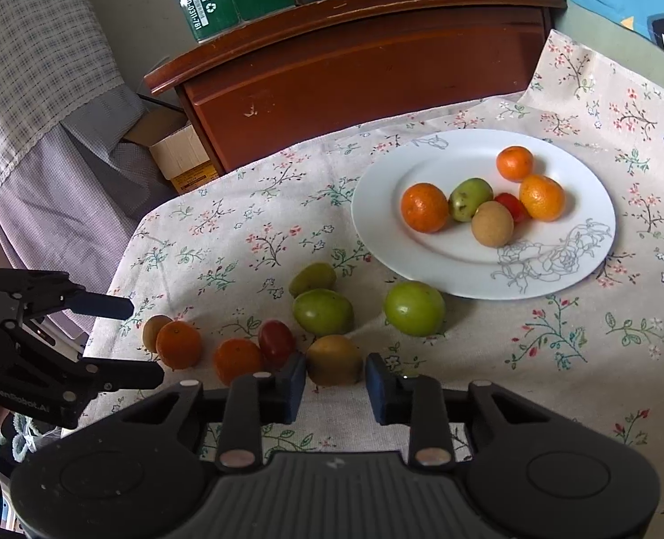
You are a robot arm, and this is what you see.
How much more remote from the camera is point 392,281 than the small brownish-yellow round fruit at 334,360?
Something like 0.053 meters.
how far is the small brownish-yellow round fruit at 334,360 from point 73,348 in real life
Roughly 0.827 meters.
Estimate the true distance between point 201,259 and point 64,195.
The distance is about 0.352 meters.
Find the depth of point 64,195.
Maybe 0.401 meters.
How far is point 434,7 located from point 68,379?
Best guess: 0.429 meters.
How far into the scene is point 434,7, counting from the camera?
Somewhere near 0.255 meters.
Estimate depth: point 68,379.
Roughly 0.123 meters from the viewpoint.
